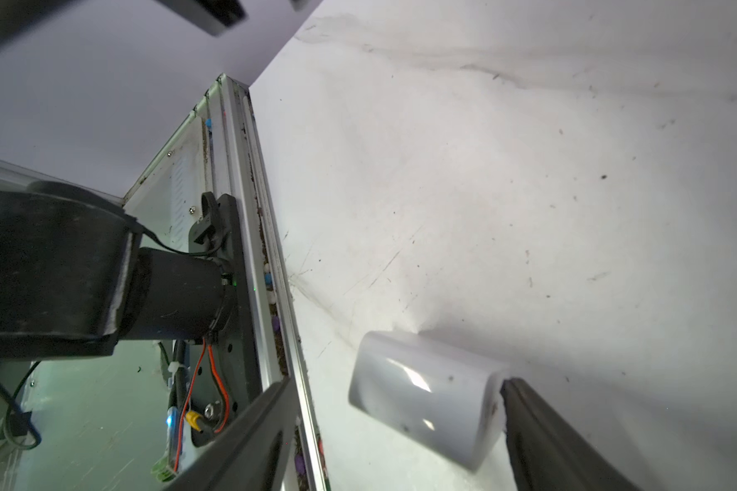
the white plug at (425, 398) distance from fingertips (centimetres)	1
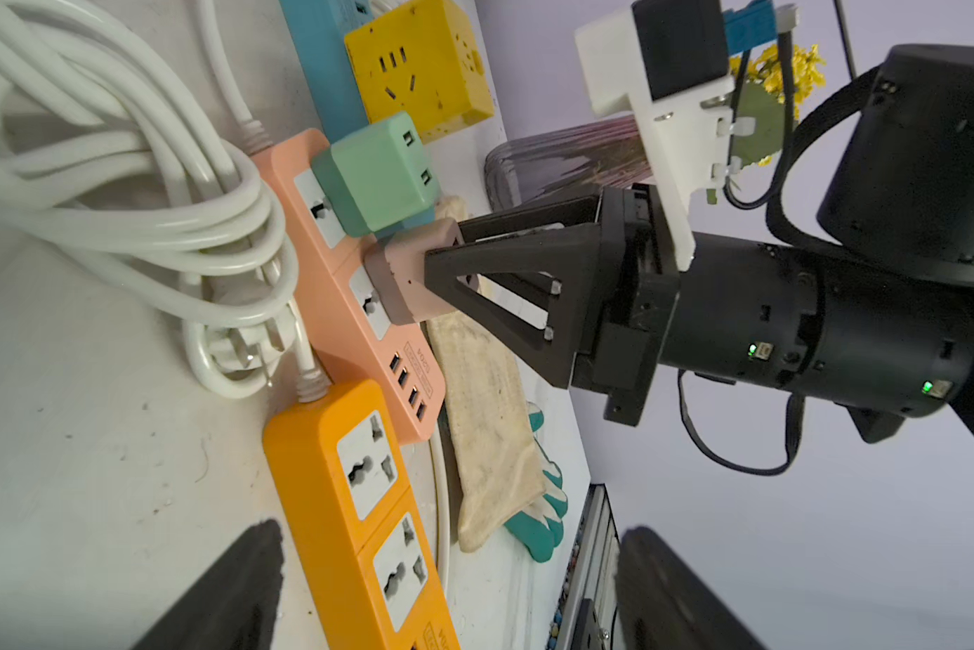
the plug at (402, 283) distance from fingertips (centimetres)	15
